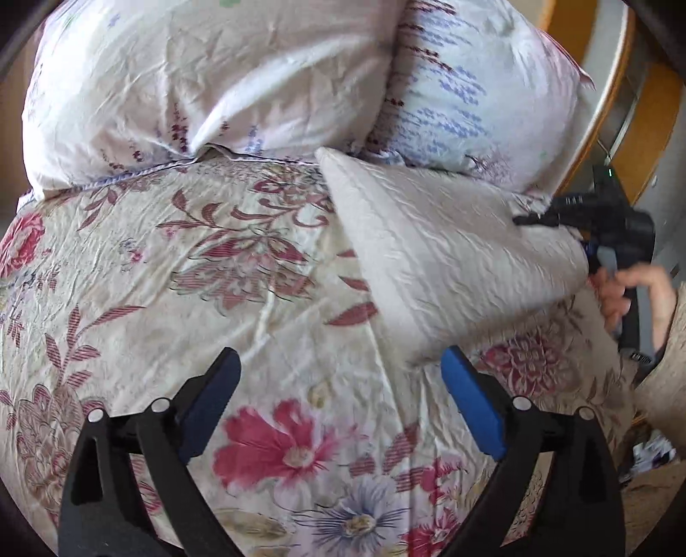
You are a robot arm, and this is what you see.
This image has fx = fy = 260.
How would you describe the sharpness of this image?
Slightly soft and grainy
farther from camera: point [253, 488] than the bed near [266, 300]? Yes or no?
No.
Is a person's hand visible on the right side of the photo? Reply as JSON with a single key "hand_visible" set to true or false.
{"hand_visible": true}
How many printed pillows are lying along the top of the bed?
There are two printed pillows along the top of the bed.
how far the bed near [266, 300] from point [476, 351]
Approx. 16.3 centimetres.
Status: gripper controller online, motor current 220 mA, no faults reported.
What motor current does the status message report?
The reported motor current is 220 mA.
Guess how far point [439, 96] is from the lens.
Approx. 26.6 centimetres.
